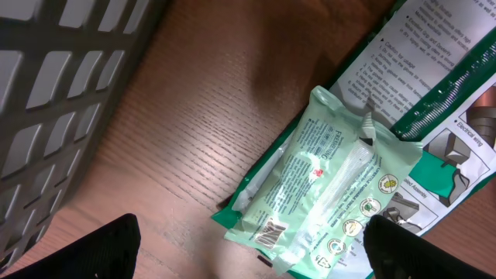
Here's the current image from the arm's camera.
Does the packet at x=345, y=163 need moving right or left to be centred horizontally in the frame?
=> Left.
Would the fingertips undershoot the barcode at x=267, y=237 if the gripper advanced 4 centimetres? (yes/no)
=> Yes.
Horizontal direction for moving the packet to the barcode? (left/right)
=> Left.
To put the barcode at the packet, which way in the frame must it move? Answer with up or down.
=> Up.
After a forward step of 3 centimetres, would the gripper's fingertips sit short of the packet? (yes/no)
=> Yes.
